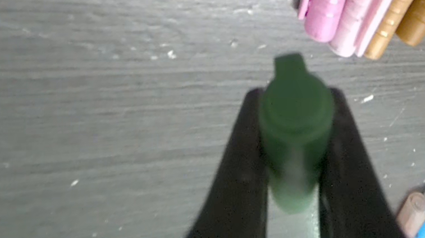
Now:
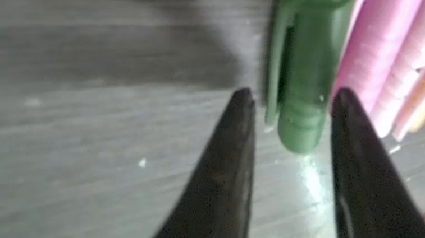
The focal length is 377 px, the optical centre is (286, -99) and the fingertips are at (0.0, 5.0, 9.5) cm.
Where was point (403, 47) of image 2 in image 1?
out of view
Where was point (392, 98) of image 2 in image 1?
[351, 20]
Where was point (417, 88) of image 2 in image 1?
[369, 12]
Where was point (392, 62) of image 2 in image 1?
out of view
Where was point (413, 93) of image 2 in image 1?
[366, 16]
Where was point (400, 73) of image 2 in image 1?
out of view
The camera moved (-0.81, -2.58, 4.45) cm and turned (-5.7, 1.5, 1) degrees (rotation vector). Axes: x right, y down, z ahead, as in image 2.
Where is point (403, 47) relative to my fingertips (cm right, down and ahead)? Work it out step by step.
Same point in image 1: out of view, so can't triangulate
Estimated depth ≈ 10.5 cm
Right of the camera ≈ 3.3 cm
Down from the camera ≈ 3.8 cm
From the fingertips = (right, down, depth) - fingertips = (3.3, 3.8, 10.5) - (0.0, 5.0, 9.5) = (3.3, -1.2, 1.0) cm
Between the fingers? maybe
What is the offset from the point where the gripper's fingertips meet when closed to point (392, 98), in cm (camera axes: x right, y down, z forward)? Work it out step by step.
Same point in image 1: (351, 20)
Lens distortion: small
Without the rotation = (351, 20) rotated by (5.7, -1.5, -1) degrees = (341, -22)
Disparity in y = -22 - 98 = -120 px
Pixels from centre = -22 - (-99) = 77 px
Depth = (focal length × move down - pixels from centre × move ahead) / disparity = (377 × (-2.58) - 77 × 4.45) / (-120) = (-972.66 - 342.65) / (-120) = -1315.31 / (-120) = 11.0 cm
Right of the camera ≈ 3.1 cm
Down from the camera ≈ 5.4 cm
From the fingertips = (right, down, depth) - fingertips = (3.1, 5.4, 11.0) - (0.0, 5.0, 9.5) = (3.1, 0.4, 1.5) cm
Between the fingers? maybe
